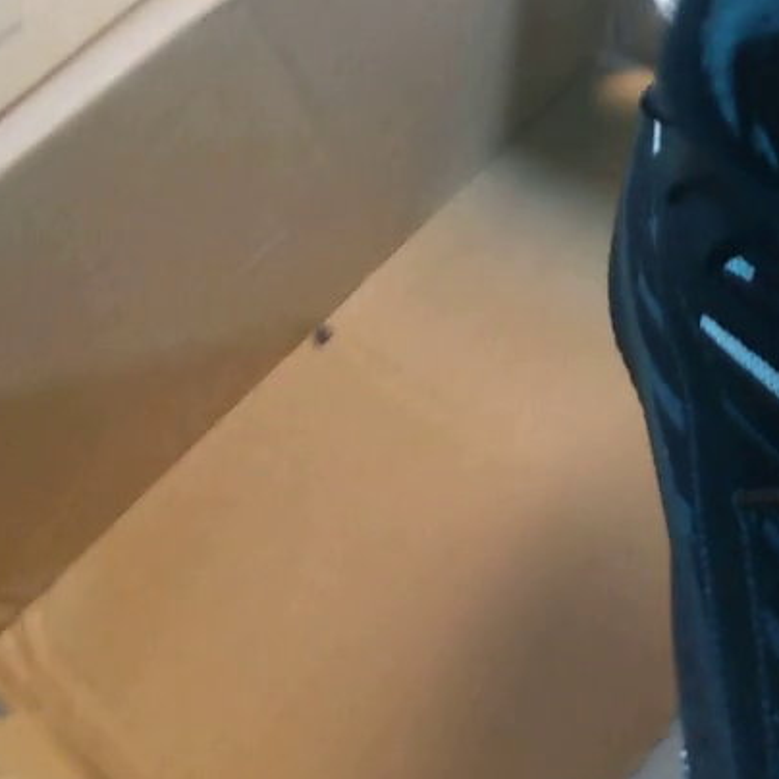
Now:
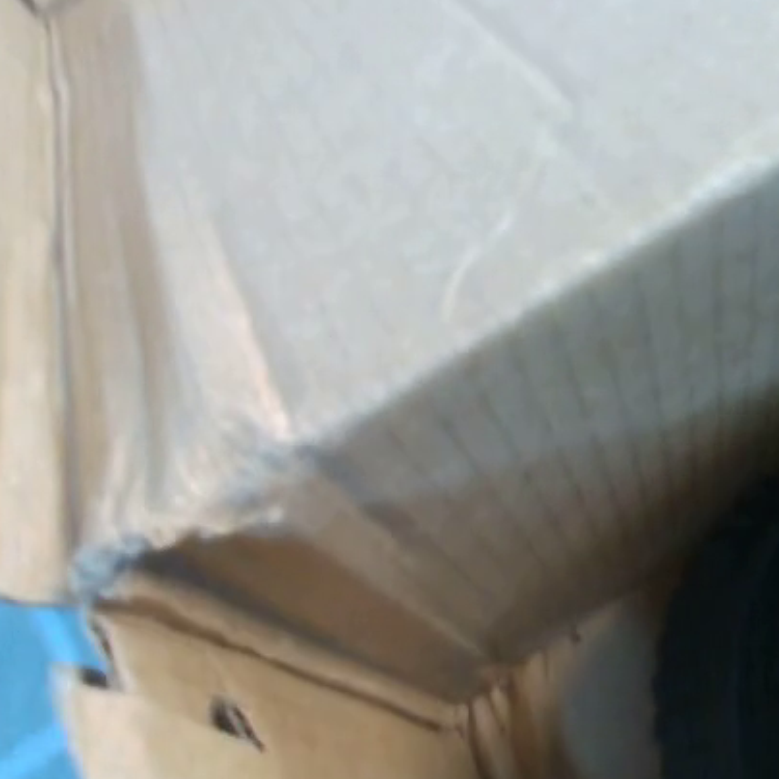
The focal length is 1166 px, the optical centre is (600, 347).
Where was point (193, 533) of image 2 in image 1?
out of view
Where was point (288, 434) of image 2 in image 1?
out of view
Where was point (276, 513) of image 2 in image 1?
out of view
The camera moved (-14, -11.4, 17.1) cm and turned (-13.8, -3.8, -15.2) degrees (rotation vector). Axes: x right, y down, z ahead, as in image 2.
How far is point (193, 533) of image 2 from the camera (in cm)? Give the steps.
Match in image 1: out of view, so can't triangulate
Estimated depth ≈ 11.2 cm
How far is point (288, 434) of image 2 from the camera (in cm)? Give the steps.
Match in image 1: out of view, so can't triangulate
Estimated depth ≈ 11.3 cm
